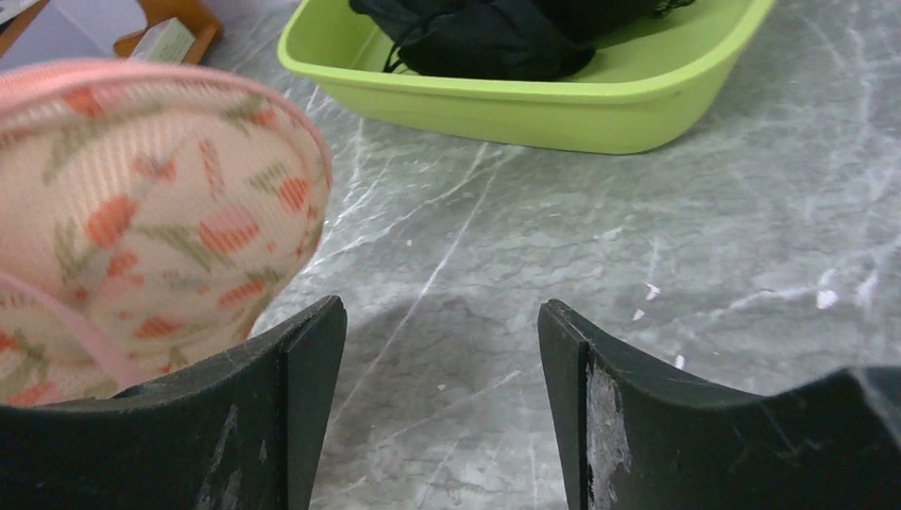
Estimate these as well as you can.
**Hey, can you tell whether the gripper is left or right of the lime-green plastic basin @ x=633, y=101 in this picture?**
left

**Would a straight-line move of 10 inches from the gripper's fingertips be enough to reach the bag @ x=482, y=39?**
yes

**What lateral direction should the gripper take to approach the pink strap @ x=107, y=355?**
left

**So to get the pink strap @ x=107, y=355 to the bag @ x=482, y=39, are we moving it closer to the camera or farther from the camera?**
farther

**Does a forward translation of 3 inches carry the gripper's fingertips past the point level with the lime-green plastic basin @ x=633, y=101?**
no

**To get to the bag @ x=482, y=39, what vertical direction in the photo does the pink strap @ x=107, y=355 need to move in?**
up

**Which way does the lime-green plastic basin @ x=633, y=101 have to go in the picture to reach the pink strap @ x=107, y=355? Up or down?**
down

